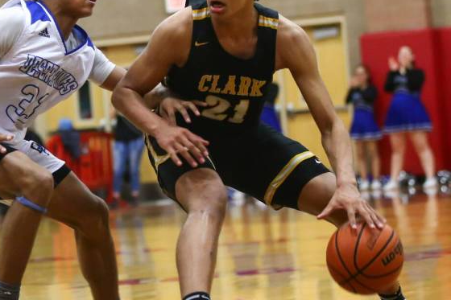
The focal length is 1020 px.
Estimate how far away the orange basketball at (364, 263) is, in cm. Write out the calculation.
Endpoints: (325, 259), (404, 259)
Real span ≈ 31.3 cm
Span in the image = 404 − 325 = 79 px
Distance = focal length × real span / span in the image = 1020 × 31.3 / 79 = 404.1 cm
